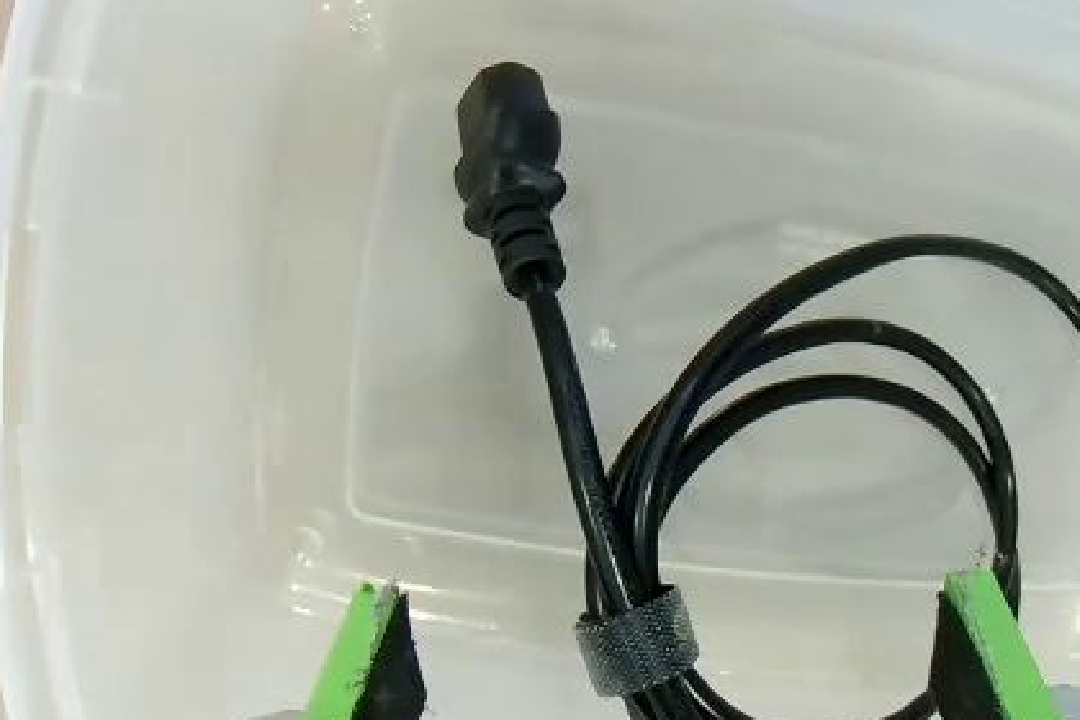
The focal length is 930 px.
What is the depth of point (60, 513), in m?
0.138
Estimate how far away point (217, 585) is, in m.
0.208
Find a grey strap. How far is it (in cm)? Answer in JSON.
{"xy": [641, 649], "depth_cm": 14.2}
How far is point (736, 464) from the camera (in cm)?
25.4
